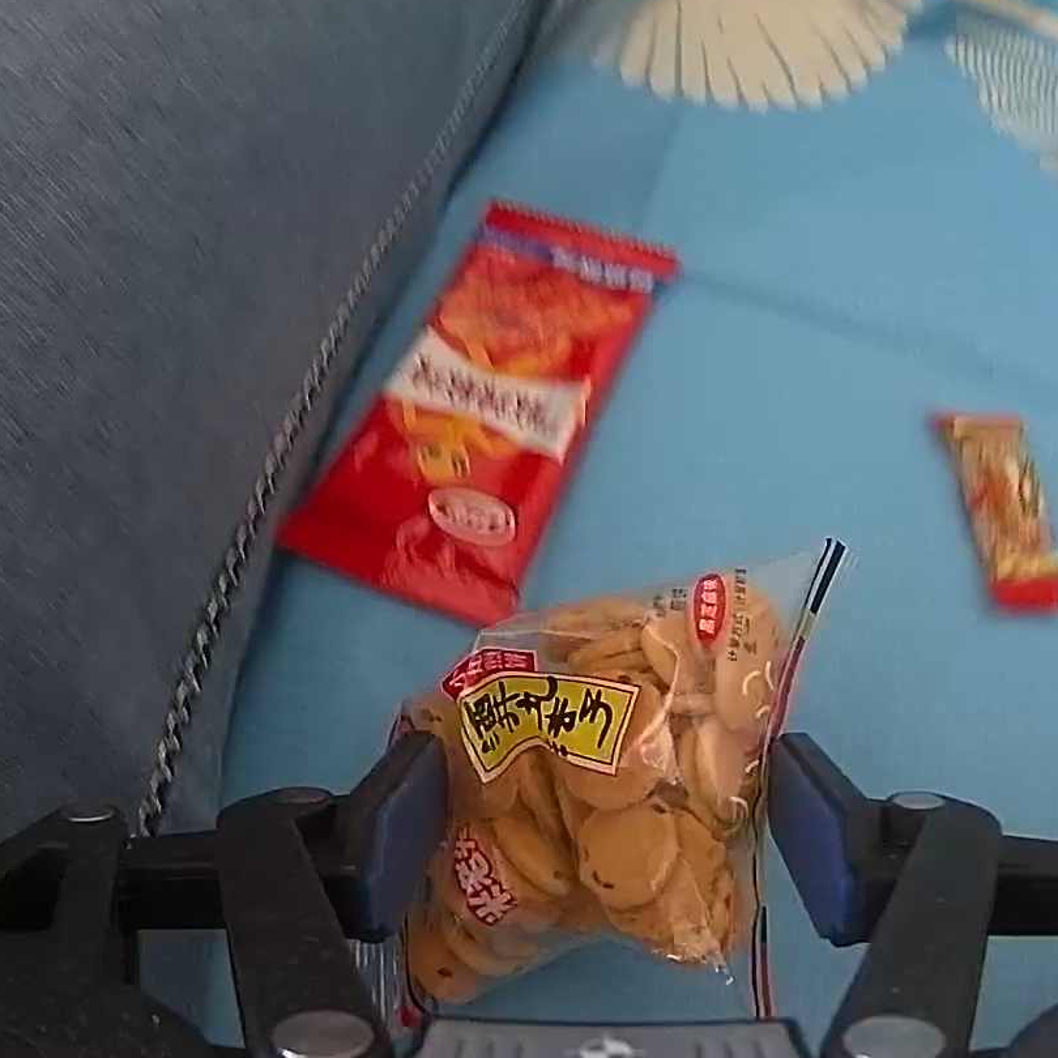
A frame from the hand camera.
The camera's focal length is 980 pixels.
(1) Set the gripper width for the long red snack packet: how wide is it?
Solution: 0.056 metres.
(2) How far off is the cookie bag @ (610,729) from whoever took this picture?
Solution: 0.135 metres.
(3) Estimate depth: the long red snack packet.
Solution: 0.241 metres.
